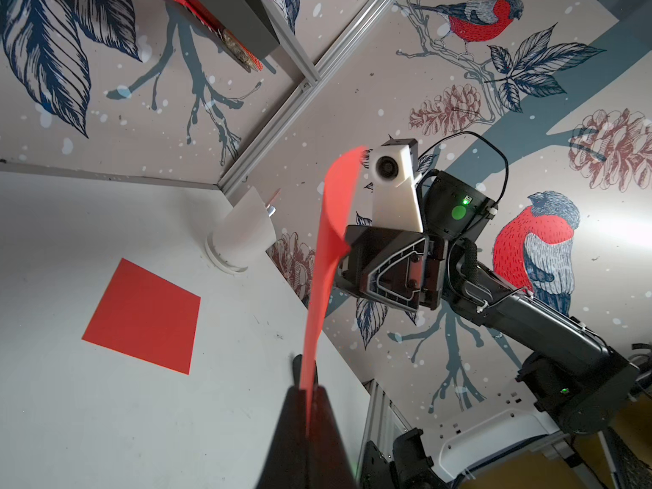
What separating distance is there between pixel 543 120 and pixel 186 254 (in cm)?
85.6

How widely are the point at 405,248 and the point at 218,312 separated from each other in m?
0.420

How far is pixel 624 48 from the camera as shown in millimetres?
635

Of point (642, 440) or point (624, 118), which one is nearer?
point (624, 118)

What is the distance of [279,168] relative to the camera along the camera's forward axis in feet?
2.904

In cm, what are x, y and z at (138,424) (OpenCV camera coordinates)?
(-22.1, 19.7, 32.7)

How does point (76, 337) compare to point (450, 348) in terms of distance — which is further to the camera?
point (450, 348)

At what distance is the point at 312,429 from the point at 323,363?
2.211 feet

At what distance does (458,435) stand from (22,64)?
0.829 m

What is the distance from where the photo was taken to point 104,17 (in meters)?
0.387

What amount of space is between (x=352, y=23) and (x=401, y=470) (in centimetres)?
95.5

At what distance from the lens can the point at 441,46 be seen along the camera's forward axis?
0.727m

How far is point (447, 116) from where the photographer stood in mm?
743

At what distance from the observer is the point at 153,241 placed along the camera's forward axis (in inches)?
20.44

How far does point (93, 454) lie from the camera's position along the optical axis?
281mm

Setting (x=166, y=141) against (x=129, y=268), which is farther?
(x=166, y=141)

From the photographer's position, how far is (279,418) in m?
0.080

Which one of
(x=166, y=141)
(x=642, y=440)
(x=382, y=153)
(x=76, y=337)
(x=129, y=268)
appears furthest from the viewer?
(x=642, y=440)

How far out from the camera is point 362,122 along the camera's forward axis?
0.802 meters

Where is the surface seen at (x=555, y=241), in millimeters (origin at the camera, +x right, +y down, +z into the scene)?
(546, -8, 713)

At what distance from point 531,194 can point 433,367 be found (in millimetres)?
492

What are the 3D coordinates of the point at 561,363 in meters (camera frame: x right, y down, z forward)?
(0.305, 0.144, 0.393)

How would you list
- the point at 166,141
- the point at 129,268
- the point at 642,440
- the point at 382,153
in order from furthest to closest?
the point at 642,440 → the point at 166,141 → the point at 129,268 → the point at 382,153
